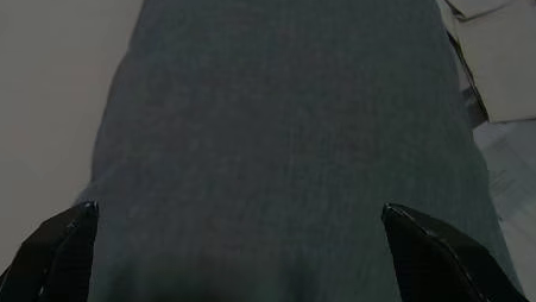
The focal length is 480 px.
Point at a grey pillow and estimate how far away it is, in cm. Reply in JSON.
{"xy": [296, 148], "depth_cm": 24.9}
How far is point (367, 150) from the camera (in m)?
0.26
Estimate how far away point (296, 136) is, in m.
0.25
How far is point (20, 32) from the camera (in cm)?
43.8
